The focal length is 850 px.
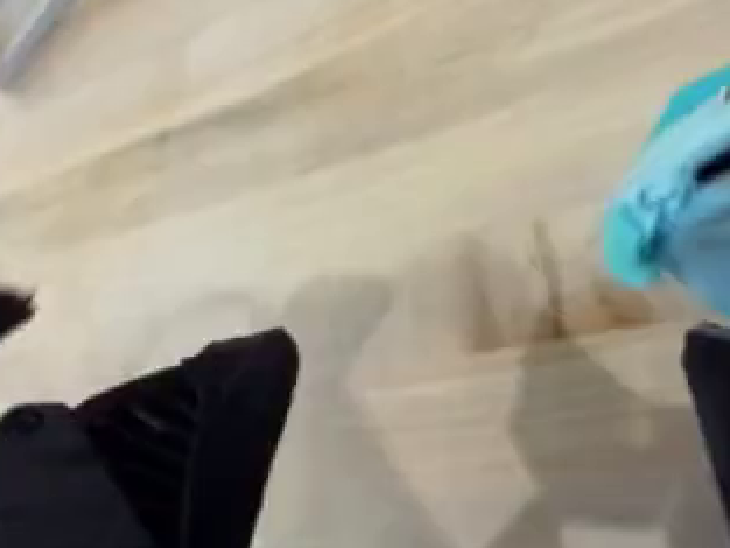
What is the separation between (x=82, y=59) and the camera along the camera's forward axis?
0.511 metres

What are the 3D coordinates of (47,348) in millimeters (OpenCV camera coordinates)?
(-176, 42, 509)

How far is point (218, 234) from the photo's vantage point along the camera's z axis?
0.427 m

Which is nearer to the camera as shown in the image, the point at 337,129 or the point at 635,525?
the point at 635,525

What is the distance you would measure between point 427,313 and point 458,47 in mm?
109

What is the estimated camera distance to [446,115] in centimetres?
34.7

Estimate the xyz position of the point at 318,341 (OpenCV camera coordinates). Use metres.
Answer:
(-0.020, 0.030, 0.380)

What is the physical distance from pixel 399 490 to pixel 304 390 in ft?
0.217

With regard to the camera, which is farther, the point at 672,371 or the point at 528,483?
the point at 528,483

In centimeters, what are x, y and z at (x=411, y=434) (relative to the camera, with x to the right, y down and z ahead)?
(1.9, 6.5, 34.3)

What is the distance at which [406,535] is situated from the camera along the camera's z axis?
0.341 metres

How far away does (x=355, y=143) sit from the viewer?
37.6 cm

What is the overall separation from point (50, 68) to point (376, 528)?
0.343 m

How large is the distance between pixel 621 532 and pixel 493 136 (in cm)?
15.6

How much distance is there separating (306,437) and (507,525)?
0.345 ft

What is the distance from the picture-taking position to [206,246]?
0.432m

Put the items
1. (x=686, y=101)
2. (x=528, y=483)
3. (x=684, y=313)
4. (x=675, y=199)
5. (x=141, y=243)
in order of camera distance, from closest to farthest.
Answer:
(x=675, y=199), (x=686, y=101), (x=684, y=313), (x=528, y=483), (x=141, y=243)

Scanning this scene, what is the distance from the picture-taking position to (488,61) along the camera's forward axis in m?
0.335

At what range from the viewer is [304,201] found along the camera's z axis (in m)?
0.393

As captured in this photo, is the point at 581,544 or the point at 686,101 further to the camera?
the point at 581,544

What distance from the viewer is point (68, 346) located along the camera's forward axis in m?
0.496

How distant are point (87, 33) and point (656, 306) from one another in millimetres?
372

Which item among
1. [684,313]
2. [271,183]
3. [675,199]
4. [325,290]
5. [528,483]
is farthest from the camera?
[271,183]
